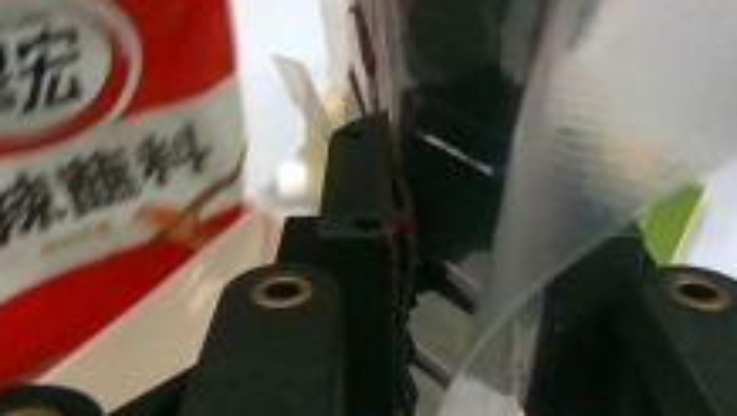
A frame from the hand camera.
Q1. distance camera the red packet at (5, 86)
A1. The camera is 23.2 centimetres from the red packet at (5, 86).

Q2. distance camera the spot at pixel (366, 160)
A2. The camera is 9.8 centimetres from the spot at pixel (366, 160).

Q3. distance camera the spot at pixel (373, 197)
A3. The camera is 8.9 centimetres from the spot at pixel (373, 197).

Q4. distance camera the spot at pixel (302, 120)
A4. The camera is 43.7 centimetres from the spot at pixel (302, 120).

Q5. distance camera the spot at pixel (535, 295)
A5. The camera is 8.3 centimetres from the spot at pixel (535, 295).

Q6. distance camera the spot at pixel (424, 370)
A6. The camera is 9.5 centimetres from the spot at pixel (424, 370).

